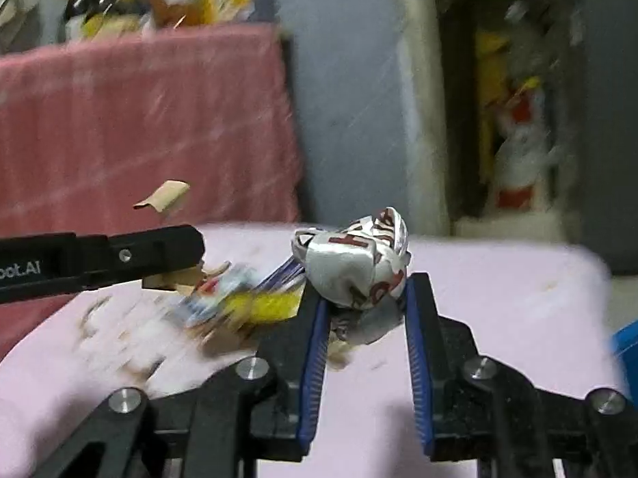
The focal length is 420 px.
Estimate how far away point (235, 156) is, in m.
0.606
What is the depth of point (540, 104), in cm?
151.3
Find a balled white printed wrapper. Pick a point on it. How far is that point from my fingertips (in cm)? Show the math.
Where the fingertips would meet: pixel (366, 298), depth ~ 12.9 cm
Balled white printed wrapper: pixel (357, 266), depth ~ 10.5 cm
Forward = object depth - fingertip depth = 10.5 - 12.9 = -2.4 cm
Right of the fingertips ~ -0.2 cm
Down from the fingertips ~ -1.5 cm
Total distance = sqrt(forward**2 + right**2 + down**2) = sqrt((-2.4)**2 + (-0.2)**2 + (-1.5)**2) = 2.8 cm
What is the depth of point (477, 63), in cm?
151.2
